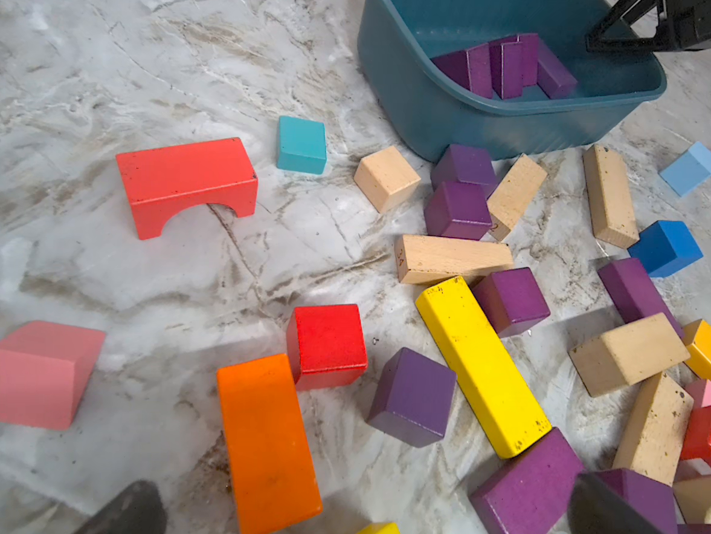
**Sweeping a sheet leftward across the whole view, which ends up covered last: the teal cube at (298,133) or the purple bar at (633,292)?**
the teal cube

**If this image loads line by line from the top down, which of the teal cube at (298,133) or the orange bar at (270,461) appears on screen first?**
the teal cube

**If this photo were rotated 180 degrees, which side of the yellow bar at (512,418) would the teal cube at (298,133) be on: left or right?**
right

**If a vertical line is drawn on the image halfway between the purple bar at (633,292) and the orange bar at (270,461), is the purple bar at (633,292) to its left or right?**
right

